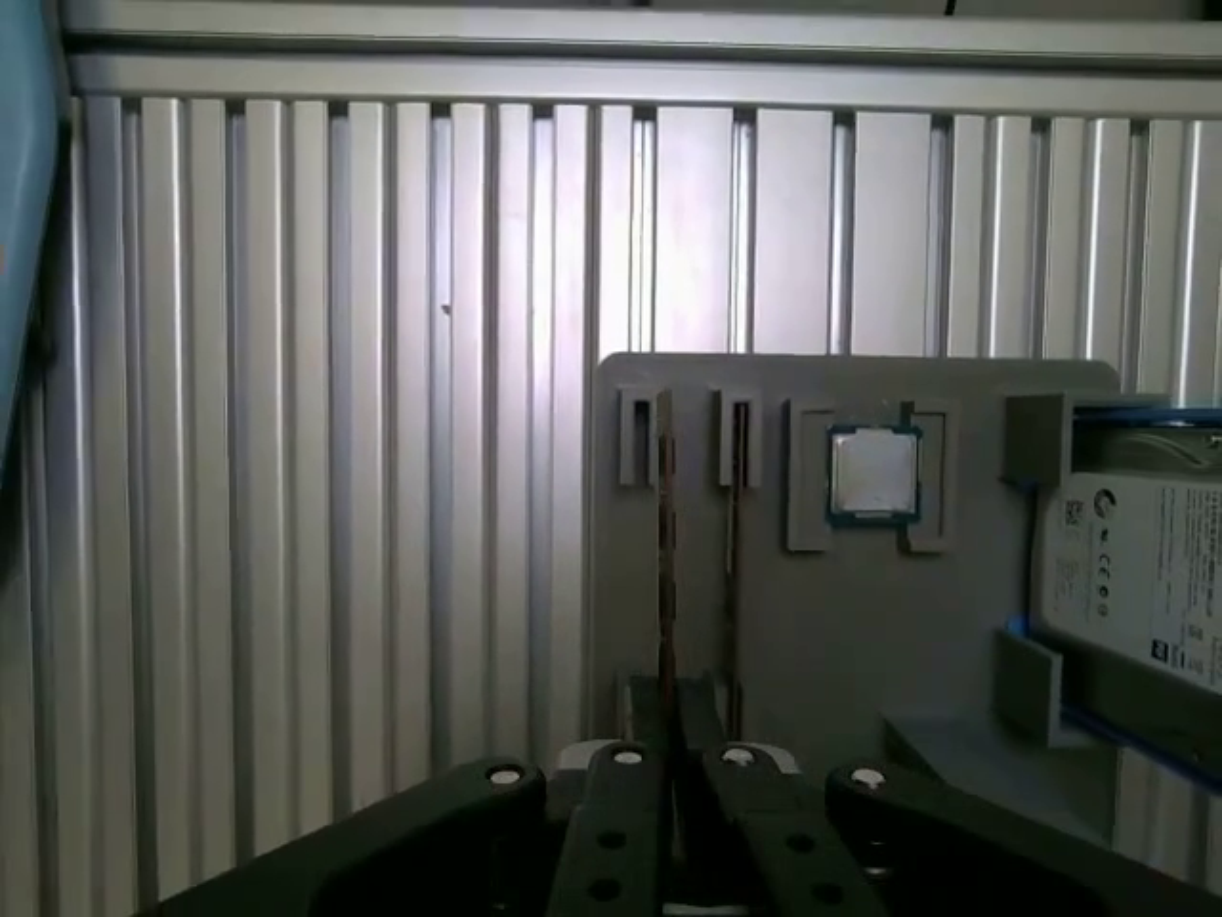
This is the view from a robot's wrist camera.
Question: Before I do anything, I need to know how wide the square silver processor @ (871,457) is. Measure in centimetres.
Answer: 3.3cm or so.

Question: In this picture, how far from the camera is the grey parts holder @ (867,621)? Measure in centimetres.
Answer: Looks like 29.7cm.

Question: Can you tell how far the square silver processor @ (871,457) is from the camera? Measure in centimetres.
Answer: Approximately 28.1cm.

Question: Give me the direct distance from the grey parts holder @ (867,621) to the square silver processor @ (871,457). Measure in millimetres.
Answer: That's roughly 66mm.

